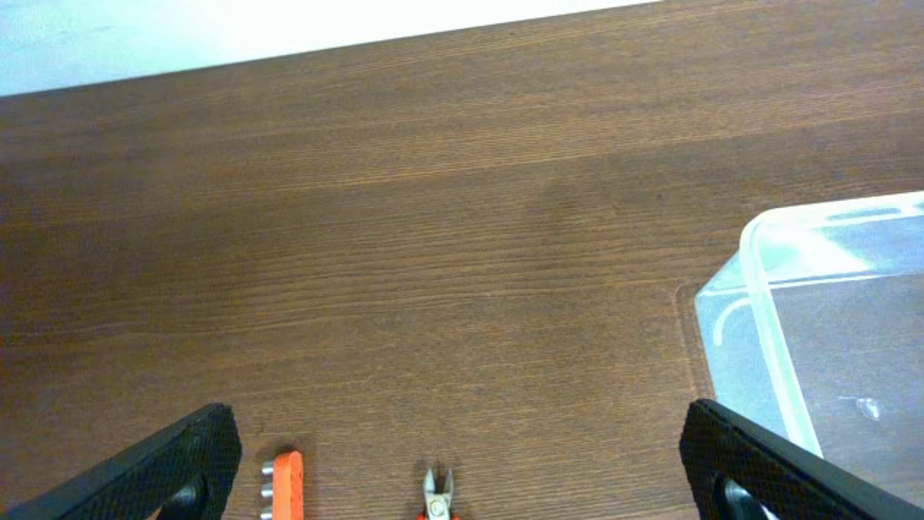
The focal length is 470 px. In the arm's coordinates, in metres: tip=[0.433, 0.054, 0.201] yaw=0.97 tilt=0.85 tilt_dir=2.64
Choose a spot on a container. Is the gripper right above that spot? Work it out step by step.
Container: at (810, 305)
Where the gripper would land: (497, 446)
Error right in the image ≈ 0.201 m
Error up in the image ≈ 0.085 m
Image right, in the arm's axes = (cos(yaw), sin(yaw)) = (cos(0.97), sin(0.97)) = (0.565, 0.825)
Image up, in the arm's axes = (-sin(yaw), cos(yaw)) = (-0.825, 0.565)
Move = error right * image right + error up * image up = 0.201 * (0.565, 0.825) + 0.085 * (-0.825, 0.565) = (0.043, 0.214) m
New position = tip + move = (0.433, 0.054) + (0.043, 0.214) = (0.476, 0.268) m
Distance to move = sqrt(0.043^2 + 0.214^2) = 0.218 m
Lined up (within 0.02 m)? 0.218 >= 0.02, so no
